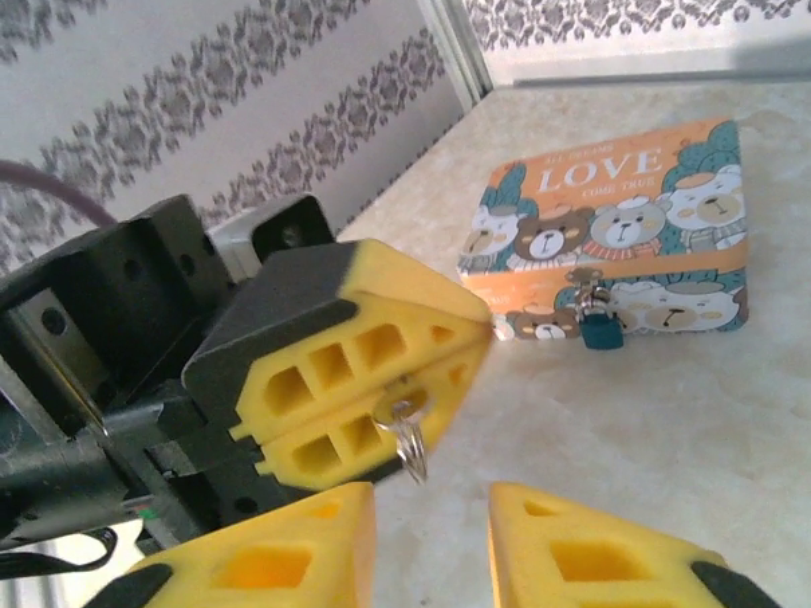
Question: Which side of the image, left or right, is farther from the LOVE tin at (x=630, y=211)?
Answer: left

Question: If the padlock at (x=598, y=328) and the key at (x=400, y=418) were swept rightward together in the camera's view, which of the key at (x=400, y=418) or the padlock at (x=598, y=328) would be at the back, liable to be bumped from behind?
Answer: the key

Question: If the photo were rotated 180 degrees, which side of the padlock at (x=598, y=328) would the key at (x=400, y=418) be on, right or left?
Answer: right

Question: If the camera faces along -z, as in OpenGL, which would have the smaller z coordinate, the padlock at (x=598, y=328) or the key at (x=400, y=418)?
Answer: the padlock

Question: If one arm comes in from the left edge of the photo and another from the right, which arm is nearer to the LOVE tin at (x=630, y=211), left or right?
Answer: right

